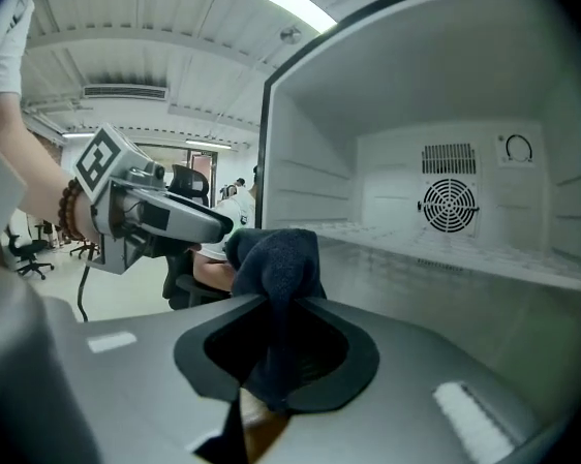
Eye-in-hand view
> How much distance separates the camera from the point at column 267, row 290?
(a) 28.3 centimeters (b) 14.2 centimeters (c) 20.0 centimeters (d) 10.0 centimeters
(d) 10.0 centimeters
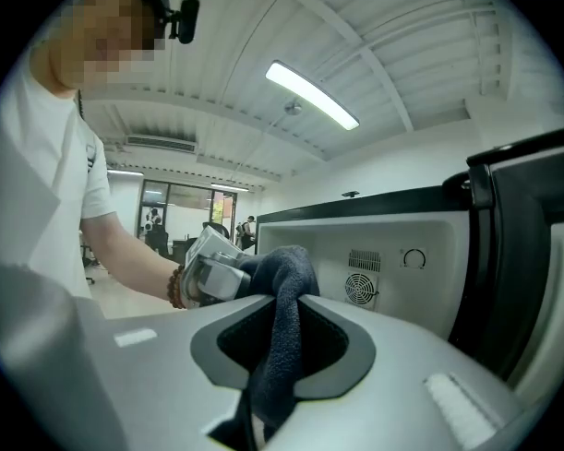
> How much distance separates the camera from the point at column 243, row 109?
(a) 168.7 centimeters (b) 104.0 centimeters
(a) 168.7 centimeters
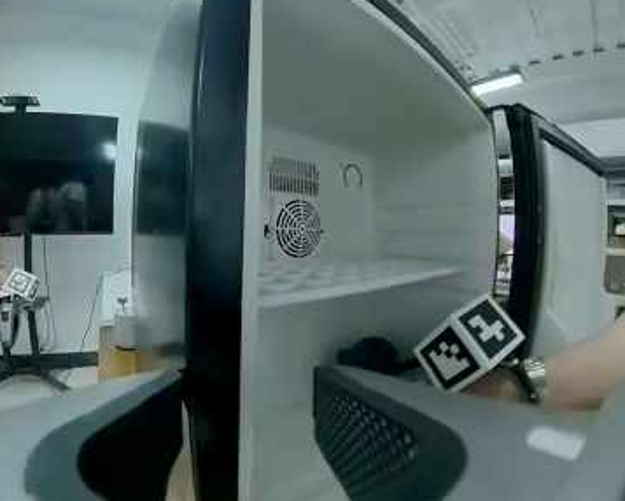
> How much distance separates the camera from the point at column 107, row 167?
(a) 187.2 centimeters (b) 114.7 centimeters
(b) 114.7 centimeters
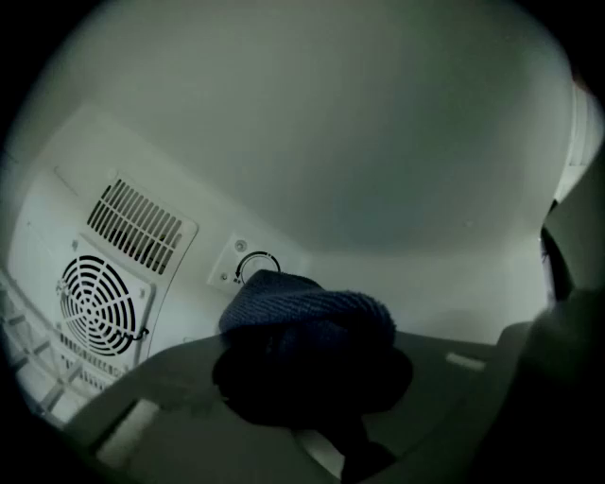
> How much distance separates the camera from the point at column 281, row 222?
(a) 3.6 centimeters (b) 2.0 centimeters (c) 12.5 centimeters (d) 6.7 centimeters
(c) 12.5 centimeters
